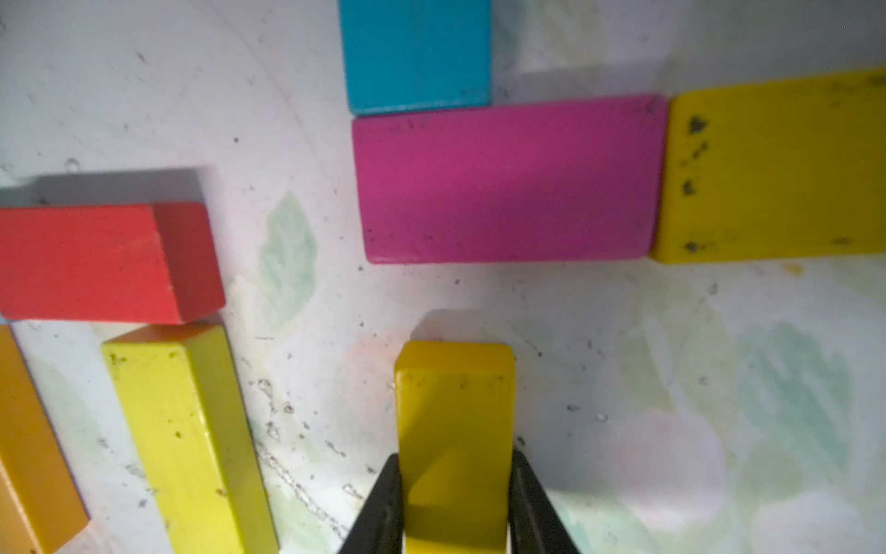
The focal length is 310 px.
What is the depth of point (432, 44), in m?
0.059
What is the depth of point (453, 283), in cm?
8.4
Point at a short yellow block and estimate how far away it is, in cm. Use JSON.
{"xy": [777, 167], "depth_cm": 5.5}
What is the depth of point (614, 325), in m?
0.080
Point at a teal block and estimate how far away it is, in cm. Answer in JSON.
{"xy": [417, 52], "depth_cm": 5.9}
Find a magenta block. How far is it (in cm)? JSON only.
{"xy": [508, 181], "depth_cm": 6.2}
